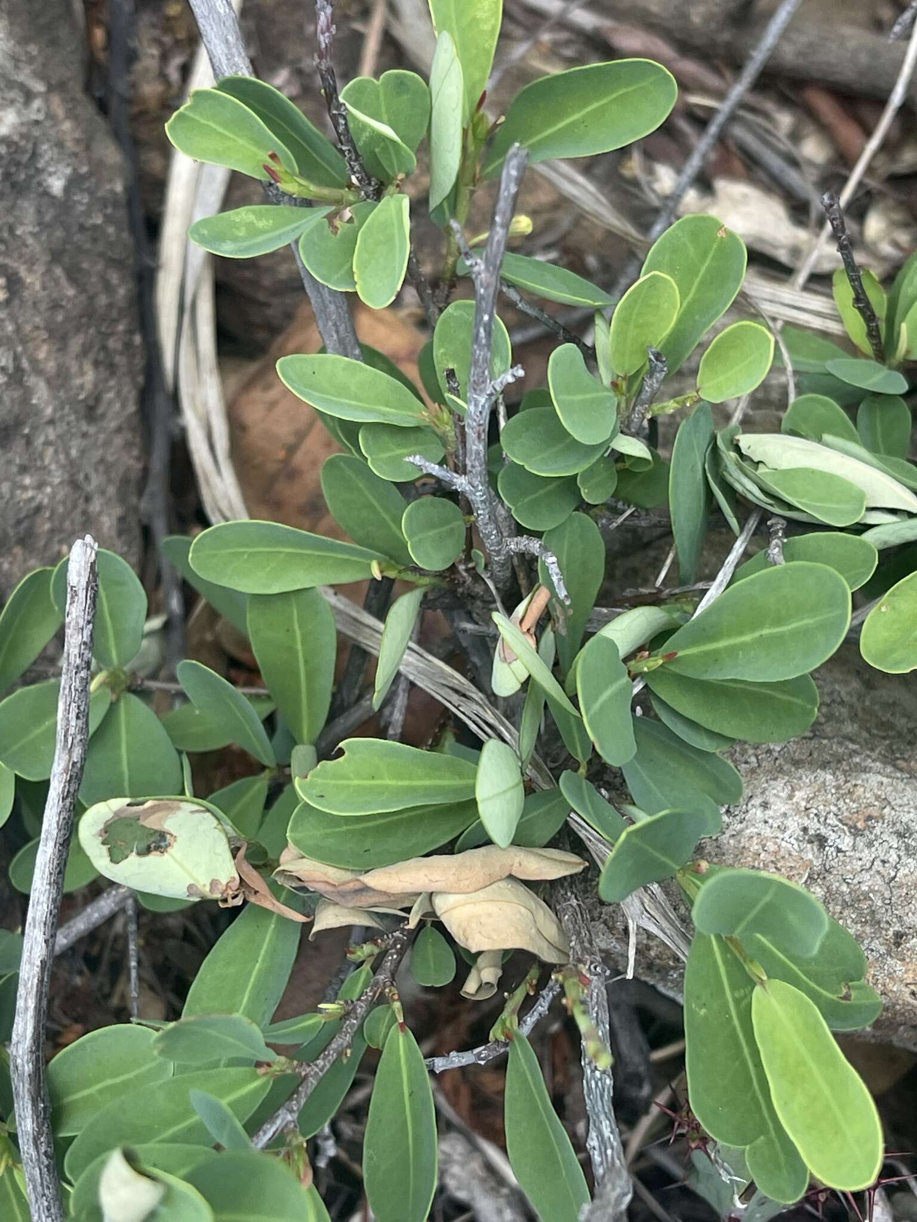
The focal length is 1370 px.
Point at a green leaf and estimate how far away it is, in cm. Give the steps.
Position in the image: (734, 1071)
Opposite edges: (695, 936), (778, 1200)
Apparent size = √((778 − 695)² + (1200 − 936)²) = 277 px
Real size ≈ 5.7 cm
Distance from the camera = focal length × real size / apparent size = 1370 × 5.7 / 277 = 28.2 cm
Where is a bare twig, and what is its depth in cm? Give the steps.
Position in the image: (338, 1042)
Opposite edges: (259, 1148), (411, 930)
Apparent size = √((411 − 259)² + (1148 − 930)²) = 266 px
Real size ≈ 5.7 cm
Distance from the camera = focal length × real size / apparent size = 1370 × 5.7 / 266 = 29.4 cm
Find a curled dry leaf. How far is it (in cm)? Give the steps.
Position in the image: (502, 920)
Opposite edges: (433, 902), (565, 937)
Apparent size = √((565 − 433)² + (937 − 902)²) = 137 px
Real size ≈ 3.1 cm
Distance from the camera = focal length × real size / apparent size = 1370 × 3.1 / 137 = 31.0 cm
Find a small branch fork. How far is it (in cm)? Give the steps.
Position in the image: (854, 274)
Opposite edges: (827, 191), (882, 363)
Apparent size = √((882 − 827)² + (363 − 191)²) = 181 px
Real size ≈ 4.7 cm
Distance from the camera = focal length × real size / apparent size = 1370 × 4.7 / 181 = 35.6 cm
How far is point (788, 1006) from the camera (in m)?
0.28
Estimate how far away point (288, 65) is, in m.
0.46
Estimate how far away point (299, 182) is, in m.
0.32
